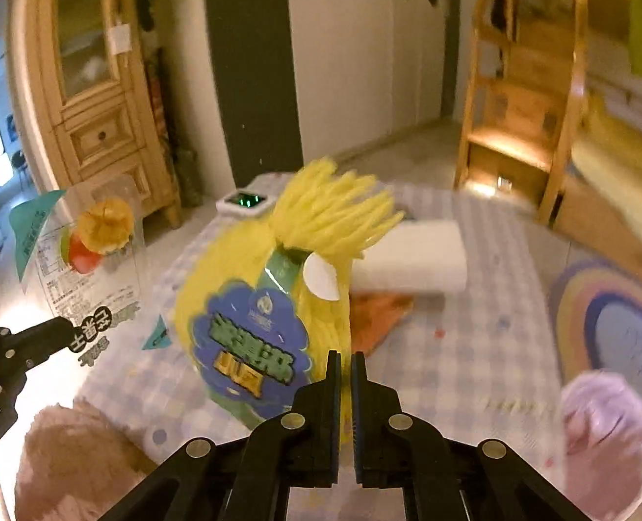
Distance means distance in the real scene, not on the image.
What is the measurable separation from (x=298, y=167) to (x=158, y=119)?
2.429 ft

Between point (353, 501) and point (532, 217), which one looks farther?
point (532, 217)

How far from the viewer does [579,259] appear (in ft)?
2.917

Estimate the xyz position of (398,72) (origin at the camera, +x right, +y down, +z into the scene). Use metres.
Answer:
(0.458, -1.201, 1.594)

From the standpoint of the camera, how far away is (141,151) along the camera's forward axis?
96.9cm

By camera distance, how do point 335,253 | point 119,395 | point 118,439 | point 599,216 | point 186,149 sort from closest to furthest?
point 335,253
point 118,439
point 119,395
point 599,216
point 186,149

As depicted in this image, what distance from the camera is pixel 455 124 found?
2.226 m

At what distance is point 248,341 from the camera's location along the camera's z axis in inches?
4.86

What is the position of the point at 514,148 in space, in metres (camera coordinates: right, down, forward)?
(0.830, -0.516, 1.067)

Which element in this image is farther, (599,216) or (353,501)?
(599,216)

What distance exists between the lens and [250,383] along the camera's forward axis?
12.3 cm

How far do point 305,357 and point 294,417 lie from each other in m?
0.042

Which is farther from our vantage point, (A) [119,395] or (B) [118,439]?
(A) [119,395]

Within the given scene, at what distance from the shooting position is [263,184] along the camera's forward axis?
0.514m

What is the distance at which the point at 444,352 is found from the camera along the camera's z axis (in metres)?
0.231

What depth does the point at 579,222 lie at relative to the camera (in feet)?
2.975

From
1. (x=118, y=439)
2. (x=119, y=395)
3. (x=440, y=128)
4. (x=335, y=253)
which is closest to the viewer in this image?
(x=335, y=253)

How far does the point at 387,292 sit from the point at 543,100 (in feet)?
5.006

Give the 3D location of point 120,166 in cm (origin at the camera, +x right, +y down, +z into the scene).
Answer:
(-76.5, -37.3, 92.7)

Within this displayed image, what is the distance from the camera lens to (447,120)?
2.295 meters

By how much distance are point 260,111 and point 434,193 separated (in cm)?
93.8

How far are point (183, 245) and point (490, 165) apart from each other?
1435mm

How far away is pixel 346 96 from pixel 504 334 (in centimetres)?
148.6
